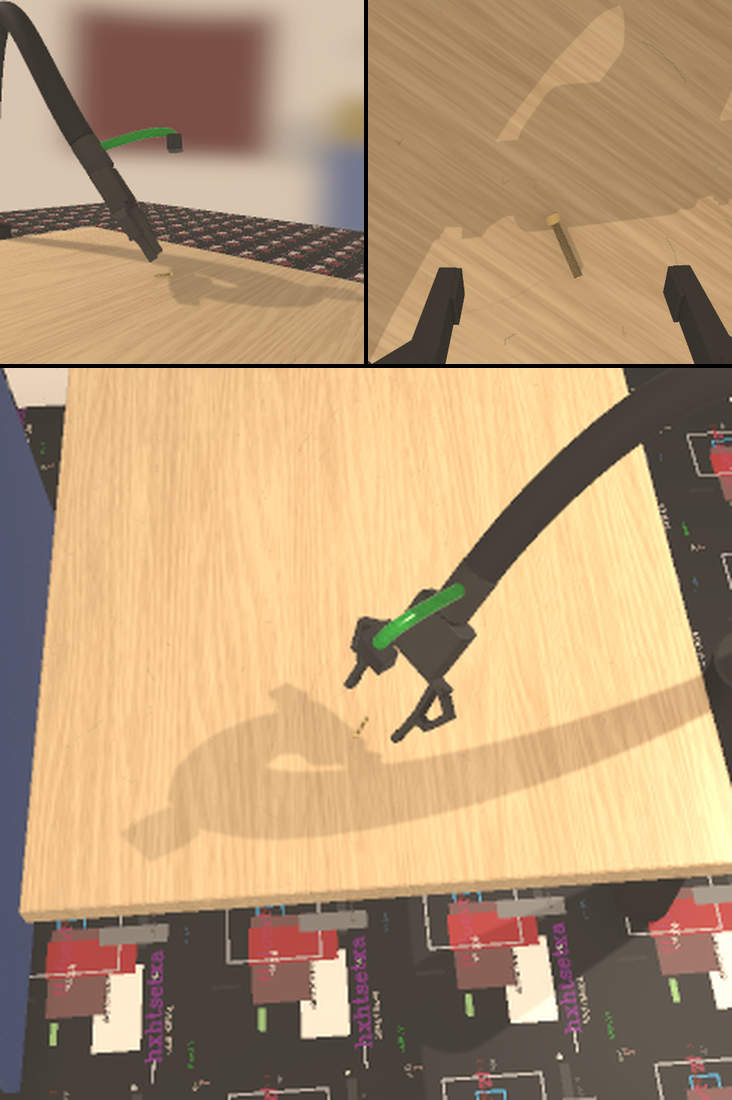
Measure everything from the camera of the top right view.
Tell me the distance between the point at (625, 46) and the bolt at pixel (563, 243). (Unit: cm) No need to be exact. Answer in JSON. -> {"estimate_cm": 9}
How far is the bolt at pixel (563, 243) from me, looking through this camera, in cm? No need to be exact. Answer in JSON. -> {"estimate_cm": 17}
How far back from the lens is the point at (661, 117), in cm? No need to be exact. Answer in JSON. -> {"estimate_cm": 19}
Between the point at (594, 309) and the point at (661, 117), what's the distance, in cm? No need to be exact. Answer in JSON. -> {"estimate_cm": 9}
